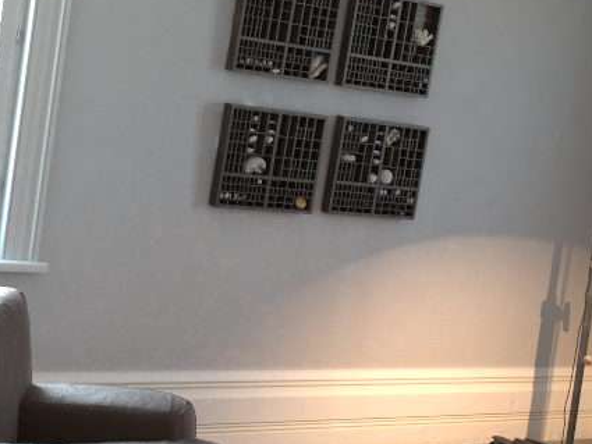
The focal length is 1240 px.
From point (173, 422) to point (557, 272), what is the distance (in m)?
2.91

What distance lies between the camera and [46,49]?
4.42 m

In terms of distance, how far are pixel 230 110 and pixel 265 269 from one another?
2.34 feet

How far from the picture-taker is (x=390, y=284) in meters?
5.52

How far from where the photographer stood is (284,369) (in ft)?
17.3

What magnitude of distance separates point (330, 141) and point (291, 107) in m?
0.25

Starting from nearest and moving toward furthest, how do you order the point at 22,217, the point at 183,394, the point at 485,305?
1. the point at 22,217
2. the point at 183,394
3. the point at 485,305

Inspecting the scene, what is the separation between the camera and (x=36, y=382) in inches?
182

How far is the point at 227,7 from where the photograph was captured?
15.8 ft

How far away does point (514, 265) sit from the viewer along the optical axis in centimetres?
591

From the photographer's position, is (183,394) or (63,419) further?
(183,394)

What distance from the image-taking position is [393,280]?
217 inches

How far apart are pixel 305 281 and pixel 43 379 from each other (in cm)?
121

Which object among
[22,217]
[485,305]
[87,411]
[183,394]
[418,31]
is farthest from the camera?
[485,305]

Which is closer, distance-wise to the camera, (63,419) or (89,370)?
(63,419)

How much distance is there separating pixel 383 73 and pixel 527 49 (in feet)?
2.85

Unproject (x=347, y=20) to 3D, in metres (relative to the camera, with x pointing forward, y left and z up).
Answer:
(5.11, -0.22, 0.84)

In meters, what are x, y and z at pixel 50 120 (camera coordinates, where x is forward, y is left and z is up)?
(4.46, 0.89, 0.37)

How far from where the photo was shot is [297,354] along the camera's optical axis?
17.4ft

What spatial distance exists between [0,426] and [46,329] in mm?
1093

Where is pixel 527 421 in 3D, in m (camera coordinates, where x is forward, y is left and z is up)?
(6.07, -1.11, -0.95)

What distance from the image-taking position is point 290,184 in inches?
201

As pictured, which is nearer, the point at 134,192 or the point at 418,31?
the point at 134,192
